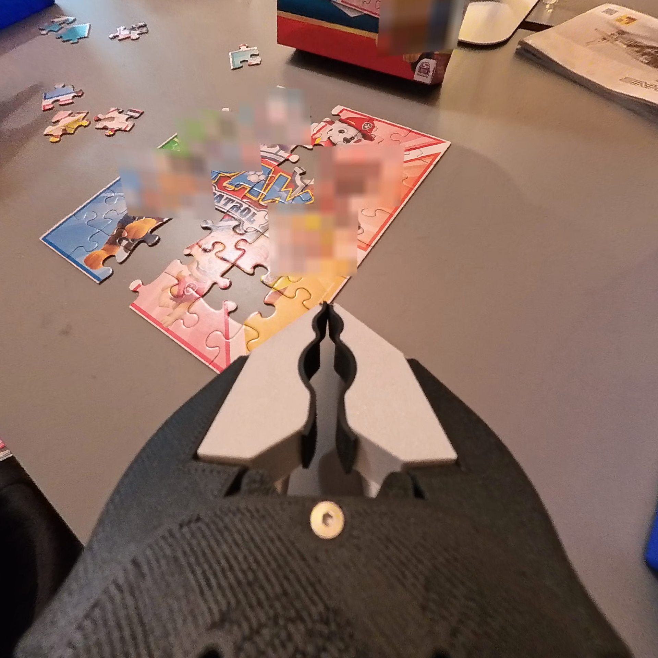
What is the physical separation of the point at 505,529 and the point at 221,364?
0.16 meters

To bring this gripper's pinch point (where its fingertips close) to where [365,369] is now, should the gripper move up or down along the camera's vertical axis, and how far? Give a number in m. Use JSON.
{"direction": "down", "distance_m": 0.028}

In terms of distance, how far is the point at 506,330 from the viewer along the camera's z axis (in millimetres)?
168

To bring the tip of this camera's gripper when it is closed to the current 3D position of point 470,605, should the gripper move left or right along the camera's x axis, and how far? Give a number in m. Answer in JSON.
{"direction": "right", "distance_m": 0.021}

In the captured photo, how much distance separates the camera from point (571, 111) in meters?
0.24

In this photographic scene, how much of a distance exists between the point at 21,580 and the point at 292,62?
19.63 inches

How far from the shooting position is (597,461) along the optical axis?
137mm

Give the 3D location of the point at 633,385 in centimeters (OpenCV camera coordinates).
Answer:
(16.6, 3.1, 15.0)

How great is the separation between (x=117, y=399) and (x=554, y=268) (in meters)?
0.29

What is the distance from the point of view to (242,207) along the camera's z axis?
8.80 inches

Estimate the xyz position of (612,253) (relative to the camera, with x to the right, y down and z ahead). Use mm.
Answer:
(190, -51, 184)

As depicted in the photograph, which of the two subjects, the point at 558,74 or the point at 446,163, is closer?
the point at 446,163

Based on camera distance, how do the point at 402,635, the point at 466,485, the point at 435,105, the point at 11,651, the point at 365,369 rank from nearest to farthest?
1. the point at 402,635
2. the point at 466,485
3. the point at 365,369
4. the point at 11,651
5. the point at 435,105

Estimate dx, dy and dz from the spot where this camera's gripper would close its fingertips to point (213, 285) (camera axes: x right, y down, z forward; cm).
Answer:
(-8.2, -1.6, 4.3)

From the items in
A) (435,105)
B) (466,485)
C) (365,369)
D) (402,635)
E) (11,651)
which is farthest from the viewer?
(435,105)

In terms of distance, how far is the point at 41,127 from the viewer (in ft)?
0.94

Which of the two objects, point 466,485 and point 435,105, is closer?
point 466,485

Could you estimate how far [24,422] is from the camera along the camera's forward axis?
16.4cm

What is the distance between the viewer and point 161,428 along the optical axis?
0.07 metres

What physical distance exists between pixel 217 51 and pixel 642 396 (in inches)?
19.98

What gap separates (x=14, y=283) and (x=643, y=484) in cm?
40.7

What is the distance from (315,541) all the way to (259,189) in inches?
9.68

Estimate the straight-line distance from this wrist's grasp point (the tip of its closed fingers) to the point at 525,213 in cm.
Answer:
16.8

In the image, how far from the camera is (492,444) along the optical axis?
67mm

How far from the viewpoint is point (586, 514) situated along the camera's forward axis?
0.422 ft

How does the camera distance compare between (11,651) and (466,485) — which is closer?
(466,485)

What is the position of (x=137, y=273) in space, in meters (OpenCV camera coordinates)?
(-0.141, -0.041, 0.204)
